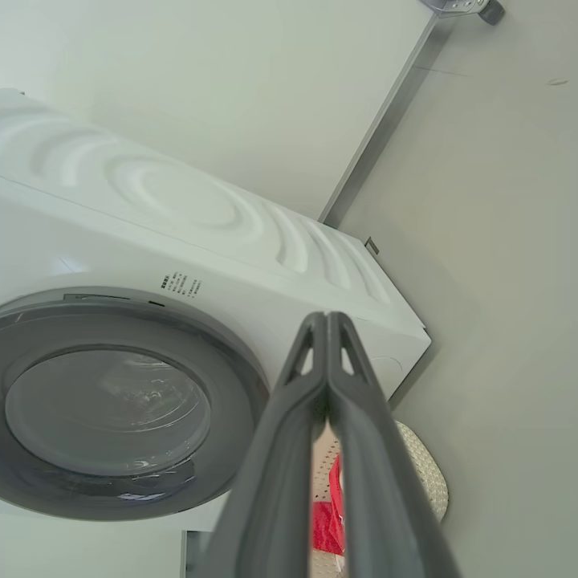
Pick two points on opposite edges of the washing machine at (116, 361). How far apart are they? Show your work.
Real size: about 69.3 cm
Edges: (103, 519), (136, 144)
Size in the image = sqrt((136 - 103)^2 + (519 - 144)^2) = 376 px
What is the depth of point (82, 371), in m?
0.580
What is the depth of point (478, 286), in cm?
62.1
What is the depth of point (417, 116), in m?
1.000
